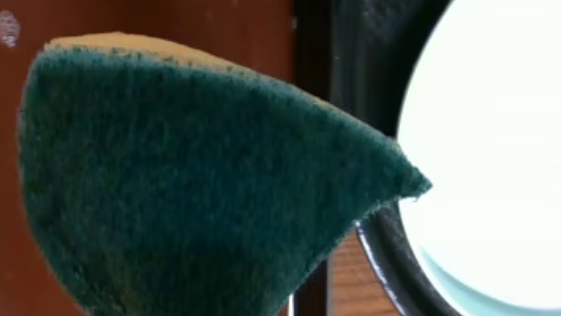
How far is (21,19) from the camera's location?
0.19 metres

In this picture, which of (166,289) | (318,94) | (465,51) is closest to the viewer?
(166,289)

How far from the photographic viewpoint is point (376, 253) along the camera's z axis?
0.23 meters

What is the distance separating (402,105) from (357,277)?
80 millimetres

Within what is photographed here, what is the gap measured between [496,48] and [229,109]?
0.19 meters

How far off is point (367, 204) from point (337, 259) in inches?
6.30

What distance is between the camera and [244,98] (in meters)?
0.08

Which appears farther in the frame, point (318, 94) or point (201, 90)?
point (318, 94)

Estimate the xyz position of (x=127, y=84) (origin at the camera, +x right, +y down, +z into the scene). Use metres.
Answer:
(-0.023, -0.011, 0.075)

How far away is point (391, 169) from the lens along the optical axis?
87 millimetres

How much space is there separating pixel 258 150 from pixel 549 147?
0.688 ft

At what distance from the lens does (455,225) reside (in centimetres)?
24.6

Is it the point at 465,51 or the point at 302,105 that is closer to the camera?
the point at 302,105

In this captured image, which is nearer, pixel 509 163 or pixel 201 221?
pixel 201 221

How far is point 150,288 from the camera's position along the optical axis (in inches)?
2.97

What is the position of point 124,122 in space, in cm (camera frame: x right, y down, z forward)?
(-2.4, -0.5, 7.5)

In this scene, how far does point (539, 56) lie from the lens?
0.792 feet

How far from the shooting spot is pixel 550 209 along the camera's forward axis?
10.06 inches

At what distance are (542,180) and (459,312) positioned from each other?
7.0 cm

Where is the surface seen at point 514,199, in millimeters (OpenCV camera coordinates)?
(104, 20, 251)

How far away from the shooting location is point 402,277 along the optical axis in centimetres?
23.8

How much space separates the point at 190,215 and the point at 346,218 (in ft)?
0.09

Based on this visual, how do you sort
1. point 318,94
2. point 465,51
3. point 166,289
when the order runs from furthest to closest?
point 465,51 → point 318,94 → point 166,289
